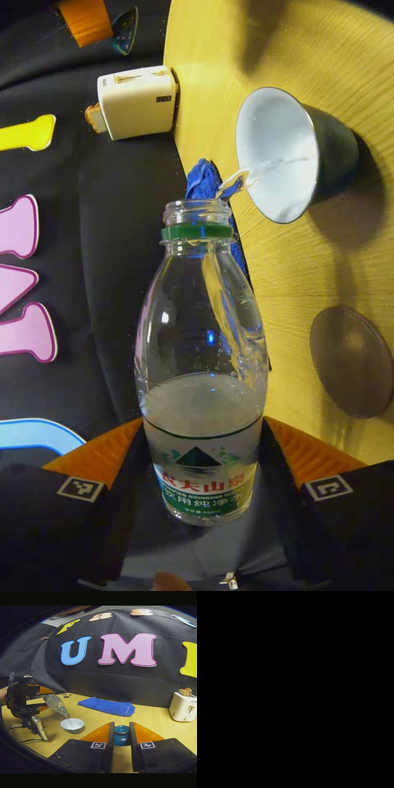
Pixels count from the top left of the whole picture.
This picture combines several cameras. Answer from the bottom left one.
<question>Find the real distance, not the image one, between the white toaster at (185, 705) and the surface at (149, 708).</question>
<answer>25.5 centimeters</answer>
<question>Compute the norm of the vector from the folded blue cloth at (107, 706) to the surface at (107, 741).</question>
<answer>40.9 centimeters</answer>
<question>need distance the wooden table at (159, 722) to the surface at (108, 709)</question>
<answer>27.9 centimeters</answer>
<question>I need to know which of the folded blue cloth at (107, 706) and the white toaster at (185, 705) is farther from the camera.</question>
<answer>The folded blue cloth</answer>
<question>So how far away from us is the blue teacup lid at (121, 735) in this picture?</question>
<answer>10.3 centimeters</answer>
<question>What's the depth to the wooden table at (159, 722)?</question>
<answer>26.5 centimeters</answer>
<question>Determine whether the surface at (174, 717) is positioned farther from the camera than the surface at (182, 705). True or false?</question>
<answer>True</answer>
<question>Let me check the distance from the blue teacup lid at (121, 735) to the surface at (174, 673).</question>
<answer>50.2 centimeters</answer>
